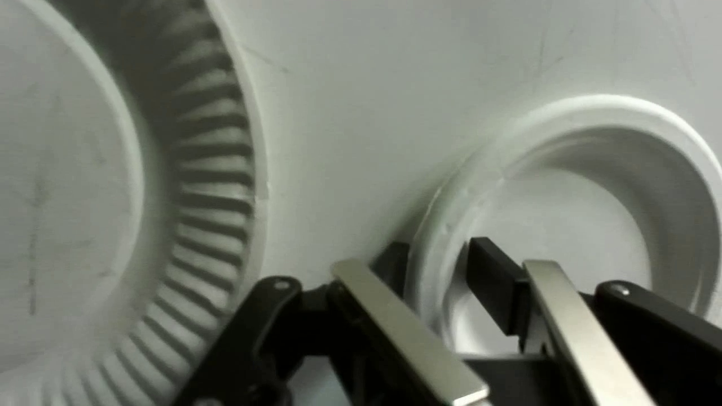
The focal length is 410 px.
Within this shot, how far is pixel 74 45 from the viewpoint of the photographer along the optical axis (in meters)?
0.131

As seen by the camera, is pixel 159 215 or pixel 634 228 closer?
pixel 159 215

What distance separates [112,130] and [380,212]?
0.098 metres

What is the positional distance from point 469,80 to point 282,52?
0.229 feet

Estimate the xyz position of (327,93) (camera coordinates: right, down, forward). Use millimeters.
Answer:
(-13, -41, 149)

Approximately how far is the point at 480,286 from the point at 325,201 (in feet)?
0.218

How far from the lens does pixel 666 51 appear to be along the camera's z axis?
0.554 ft

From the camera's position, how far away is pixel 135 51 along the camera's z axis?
0.131 metres

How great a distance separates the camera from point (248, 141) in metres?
0.137

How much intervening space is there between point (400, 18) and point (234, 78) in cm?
6.3

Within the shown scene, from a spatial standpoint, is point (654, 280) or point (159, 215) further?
point (654, 280)

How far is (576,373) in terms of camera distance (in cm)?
8.4

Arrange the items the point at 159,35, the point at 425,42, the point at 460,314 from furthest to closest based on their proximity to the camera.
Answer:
the point at 460,314 → the point at 425,42 → the point at 159,35

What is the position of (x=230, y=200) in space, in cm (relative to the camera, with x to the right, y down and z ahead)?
(-4.5, -0.2, 14.1)

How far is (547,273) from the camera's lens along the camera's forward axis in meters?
0.134

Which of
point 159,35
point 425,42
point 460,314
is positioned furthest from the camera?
point 460,314

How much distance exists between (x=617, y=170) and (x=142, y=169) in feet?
0.597

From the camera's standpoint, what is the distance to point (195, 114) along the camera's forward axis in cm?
13.5

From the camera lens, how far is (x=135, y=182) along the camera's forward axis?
0.142 m

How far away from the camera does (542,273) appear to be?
0.429 ft

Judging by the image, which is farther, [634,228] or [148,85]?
[634,228]

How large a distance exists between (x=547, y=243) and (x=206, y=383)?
0.484ft

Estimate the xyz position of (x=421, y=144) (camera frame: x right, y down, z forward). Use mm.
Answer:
(23, -24, 159)
